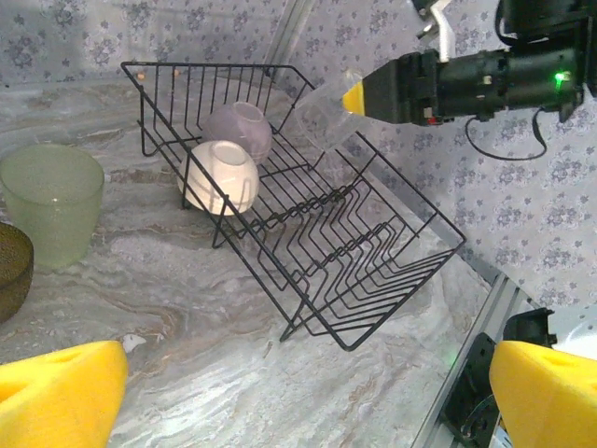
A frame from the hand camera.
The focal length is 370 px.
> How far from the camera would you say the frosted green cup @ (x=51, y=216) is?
Its depth is about 31.5cm.
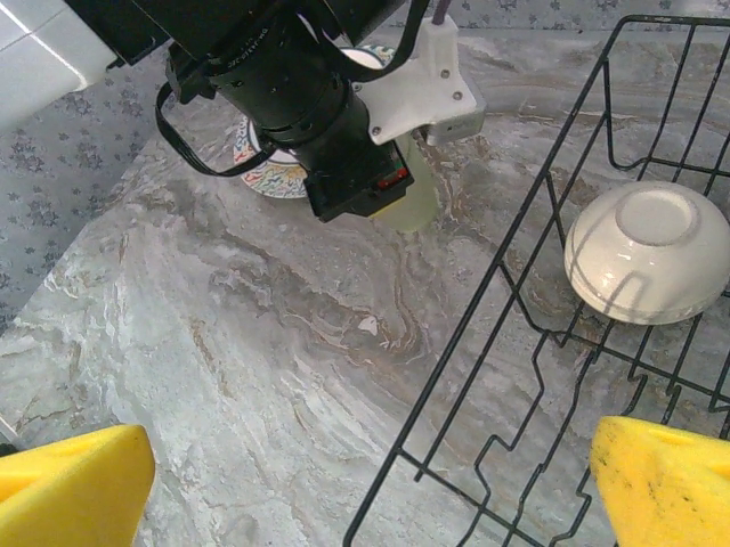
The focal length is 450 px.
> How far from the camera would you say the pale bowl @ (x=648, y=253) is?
Its depth is about 29.9cm.
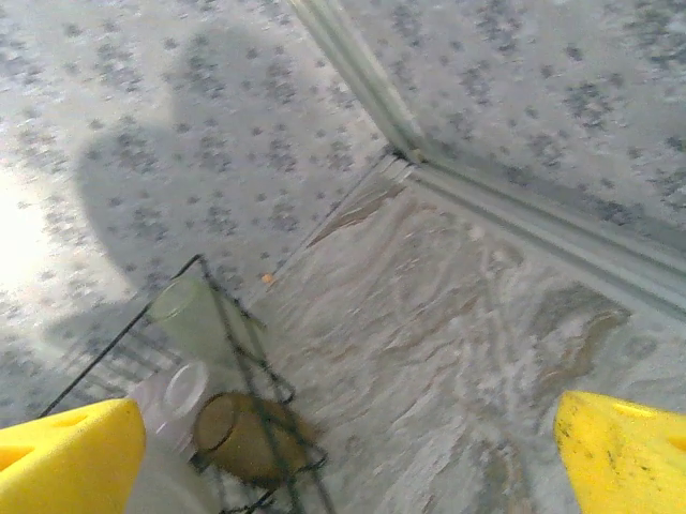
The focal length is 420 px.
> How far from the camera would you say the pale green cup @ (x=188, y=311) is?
Its depth is about 41.7cm.
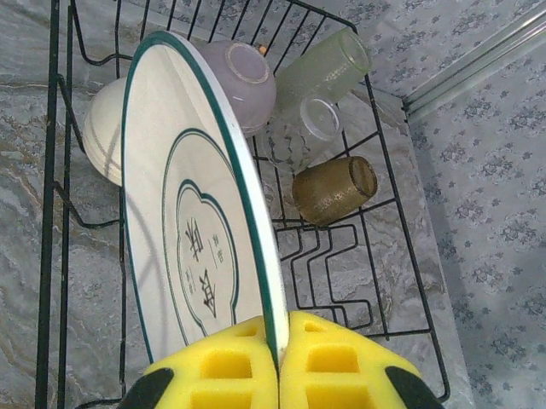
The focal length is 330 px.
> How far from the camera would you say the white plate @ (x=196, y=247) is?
Its depth is about 16.5cm.
